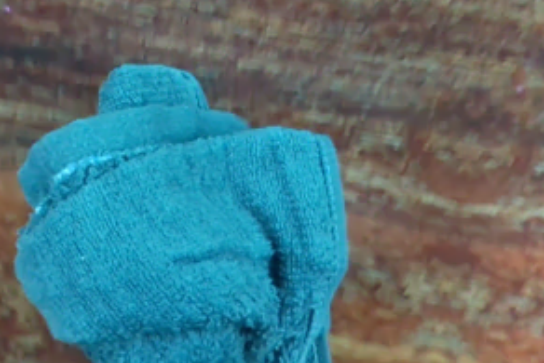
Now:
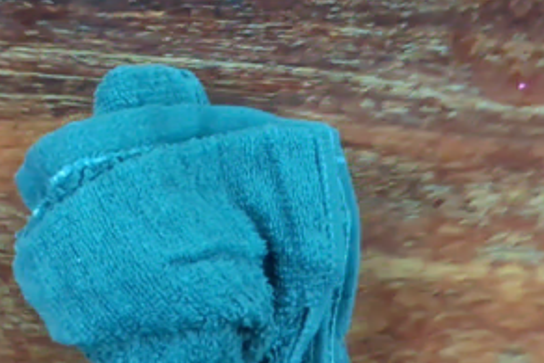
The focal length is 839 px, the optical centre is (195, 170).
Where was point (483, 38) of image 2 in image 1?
[436, 136]
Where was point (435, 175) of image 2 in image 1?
[375, 262]
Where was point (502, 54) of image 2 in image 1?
[452, 153]
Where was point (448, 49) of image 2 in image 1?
[402, 144]
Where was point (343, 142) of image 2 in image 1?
hidden
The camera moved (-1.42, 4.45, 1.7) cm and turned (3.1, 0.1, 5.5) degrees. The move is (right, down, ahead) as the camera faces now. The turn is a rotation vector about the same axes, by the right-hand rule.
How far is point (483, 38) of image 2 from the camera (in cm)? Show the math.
Same point in image 1: (436, 136)
Lens distortion: small
Corrected for the turn = (436, 136) rotated by (-3.1, -0.1, -5.5) degrees = (432, 159)
Shift in y = 159 - 38 = 121 px
Pixels from centre = 159 - 170 = -11 px
Depth = (focal length * move down - pixels from centre * move ahead) / shift = (839 * 4.45 - (-11) * 1.7) / 121 = (3733.55 - (-18.7)) / 121 = 3752.25 / 121 = 31.0 cm
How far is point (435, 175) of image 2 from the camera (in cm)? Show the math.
Same point in image 1: (375, 262)
Lens distortion: small
Corrected for the turn = (375, 262) rotated by (-3.1, -0.1, -5.5) degrees = (385, 290)
Shift in y = 290 - 175 = 115 px
Pixels from centre = 290 - 170 = 120 px
Depth = (focal length * move down - pixels from centre * move ahead) / shift = (839 * 4.45 - 120 * 1.7) / 115 = (3733.55 - 204) / 115 = 3529.55 / 115 = 30.7 cm
